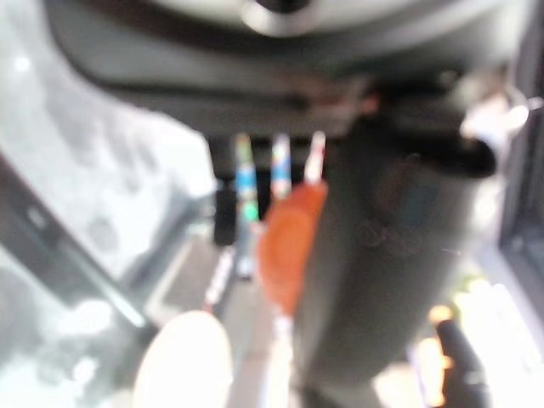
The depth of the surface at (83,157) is 340 millimeters.
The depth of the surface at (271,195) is 150 millimeters.
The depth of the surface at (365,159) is 57 millimeters.
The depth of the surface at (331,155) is 123 millimeters.
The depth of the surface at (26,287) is 257 millimeters.
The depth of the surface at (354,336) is 72 millimeters.
